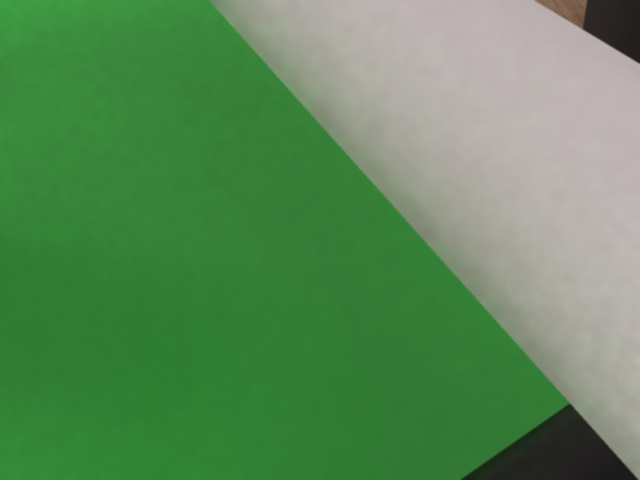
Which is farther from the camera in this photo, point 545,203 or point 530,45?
point 530,45

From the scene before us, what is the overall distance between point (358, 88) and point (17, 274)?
355 mm

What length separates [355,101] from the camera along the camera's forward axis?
0.239 metres

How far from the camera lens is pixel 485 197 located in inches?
7.51

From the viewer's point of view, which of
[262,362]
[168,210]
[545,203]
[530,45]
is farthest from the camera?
[168,210]

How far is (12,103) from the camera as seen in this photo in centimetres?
68.4

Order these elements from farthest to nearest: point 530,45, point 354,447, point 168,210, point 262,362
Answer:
point 168,210 → point 262,362 → point 354,447 → point 530,45

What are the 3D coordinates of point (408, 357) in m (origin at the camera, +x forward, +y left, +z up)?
(0.486, -0.043, -0.057)

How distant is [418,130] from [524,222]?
41mm

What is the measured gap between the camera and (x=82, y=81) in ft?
2.313

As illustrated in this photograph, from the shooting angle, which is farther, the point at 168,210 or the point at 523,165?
the point at 168,210

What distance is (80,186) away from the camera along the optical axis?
60.5 centimetres

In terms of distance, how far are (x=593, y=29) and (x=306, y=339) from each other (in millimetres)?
2044

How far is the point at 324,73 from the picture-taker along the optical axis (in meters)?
0.254

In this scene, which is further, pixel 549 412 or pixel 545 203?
pixel 549 412

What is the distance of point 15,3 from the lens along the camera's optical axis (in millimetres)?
807

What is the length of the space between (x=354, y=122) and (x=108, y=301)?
31.3cm

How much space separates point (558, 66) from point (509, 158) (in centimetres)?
2.4

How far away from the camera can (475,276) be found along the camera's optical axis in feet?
0.657

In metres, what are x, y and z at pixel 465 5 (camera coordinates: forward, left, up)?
(0.226, -0.033, 0.053)

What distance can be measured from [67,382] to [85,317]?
0.148ft

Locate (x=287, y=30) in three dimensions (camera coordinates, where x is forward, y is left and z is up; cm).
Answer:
(27.4, 0.9, 5.7)

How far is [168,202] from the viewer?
0.590 meters
